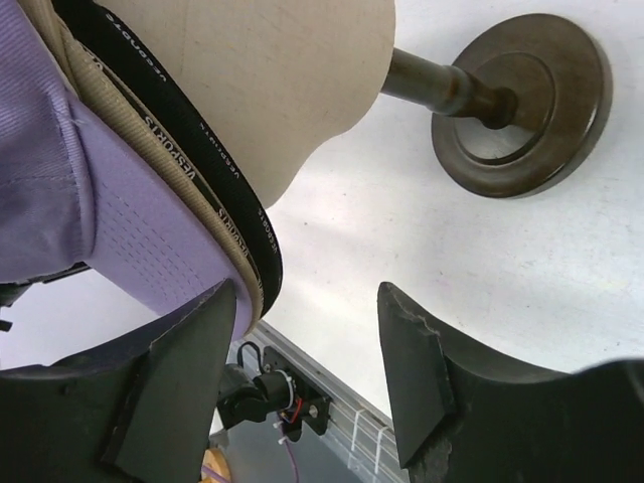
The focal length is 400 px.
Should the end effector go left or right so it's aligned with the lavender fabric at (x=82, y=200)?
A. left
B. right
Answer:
A
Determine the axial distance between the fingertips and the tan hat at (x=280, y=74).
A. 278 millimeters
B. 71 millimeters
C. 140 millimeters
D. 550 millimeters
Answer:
B
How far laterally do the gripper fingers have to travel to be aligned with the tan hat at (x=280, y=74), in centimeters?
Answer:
1.1 centimeters left.
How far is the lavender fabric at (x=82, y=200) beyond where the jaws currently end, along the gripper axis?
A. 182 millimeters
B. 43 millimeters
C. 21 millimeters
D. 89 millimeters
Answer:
C
